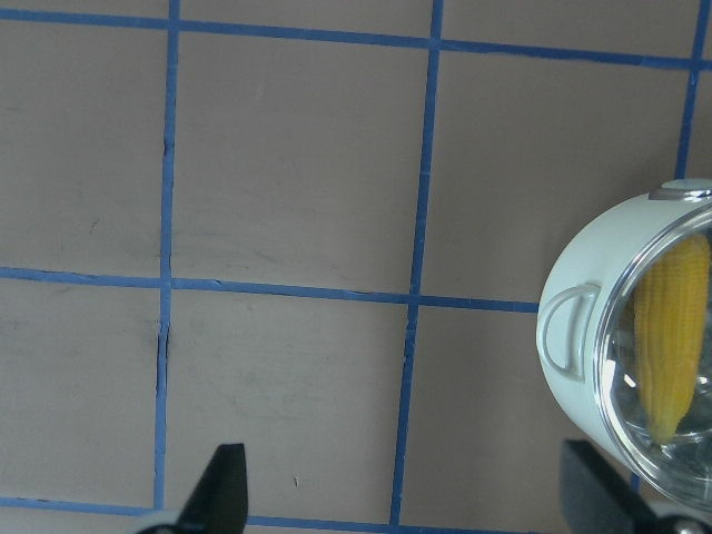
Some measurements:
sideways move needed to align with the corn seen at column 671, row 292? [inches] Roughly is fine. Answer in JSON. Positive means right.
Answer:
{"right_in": 9}
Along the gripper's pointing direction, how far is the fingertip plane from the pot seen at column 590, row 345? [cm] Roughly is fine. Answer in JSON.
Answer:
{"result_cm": 21}
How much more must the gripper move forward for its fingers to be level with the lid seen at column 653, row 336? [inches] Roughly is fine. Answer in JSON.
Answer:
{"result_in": 10}
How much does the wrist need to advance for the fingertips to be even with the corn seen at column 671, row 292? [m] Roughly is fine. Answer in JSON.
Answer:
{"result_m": 0.25}
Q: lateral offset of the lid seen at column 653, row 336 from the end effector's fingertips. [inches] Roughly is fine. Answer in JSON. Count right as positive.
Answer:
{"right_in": 9}
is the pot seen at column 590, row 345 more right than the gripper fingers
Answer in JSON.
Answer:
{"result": true}
